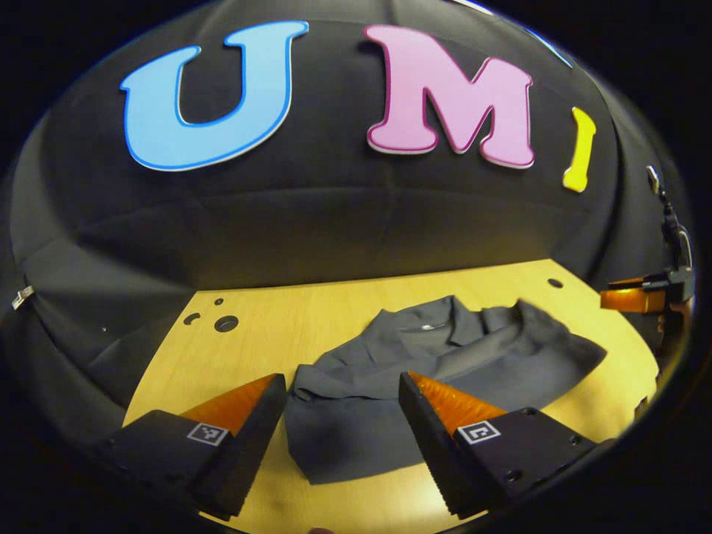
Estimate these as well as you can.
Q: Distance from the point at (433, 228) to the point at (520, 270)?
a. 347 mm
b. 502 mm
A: a.
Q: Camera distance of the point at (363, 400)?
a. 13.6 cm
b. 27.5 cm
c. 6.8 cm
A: b.
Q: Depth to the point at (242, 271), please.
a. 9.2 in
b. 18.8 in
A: b.
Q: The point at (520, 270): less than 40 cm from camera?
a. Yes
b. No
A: b.
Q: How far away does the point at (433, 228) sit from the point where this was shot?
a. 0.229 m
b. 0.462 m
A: b.
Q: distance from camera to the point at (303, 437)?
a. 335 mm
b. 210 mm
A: b.
